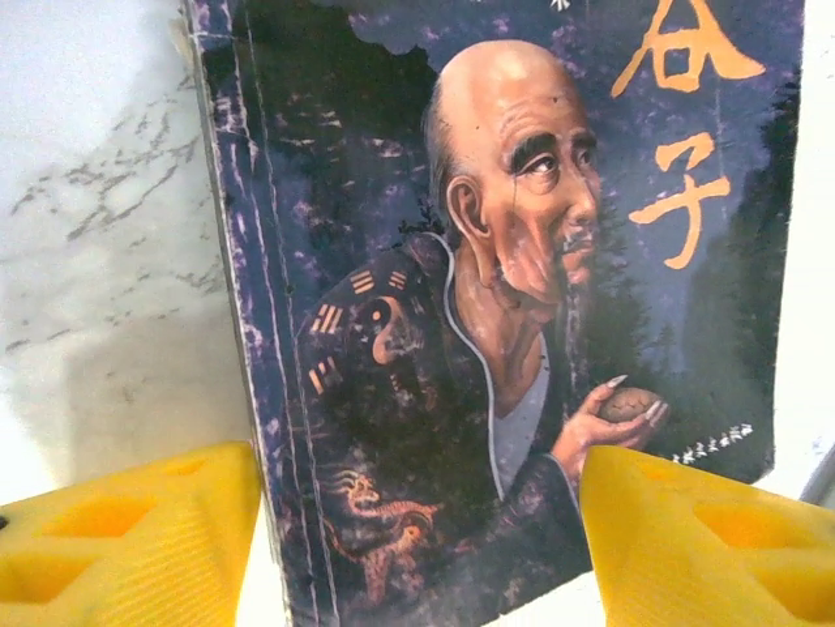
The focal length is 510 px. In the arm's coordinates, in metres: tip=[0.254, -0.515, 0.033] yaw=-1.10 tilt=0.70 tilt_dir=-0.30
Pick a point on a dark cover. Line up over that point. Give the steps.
Dark cover: at (497, 208)
Going straight down, the gripper lands at: (411, 464)
Error right in the image ~ 0.017 m
Error up in the image ~ 0.050 m
Image right, in the arm's axes = (cos(yaw), sin(yaw)) = (cos(-1.10), sin(-1.10)) = (0.454, -0.891)
Image up, in the arm's axes = (-sin(yaw), cos(yaw)) = (0.891, 0.454)
Move = error right * image right + error up * image up = 0.017 * (0.454, -0.891) + 0.050 * (0.891, 0.454) = (0.052, 0.008) m
Target = tip + move = (0.254, -0.515) + (0.052, 0.008) = (0.306, -0.507) m
Length of the move = sqrt(0.052**2 + 0.008**2) = 0.053 m
Already lined up (within 0.02 m)? 0.053 >= 0.02, so no
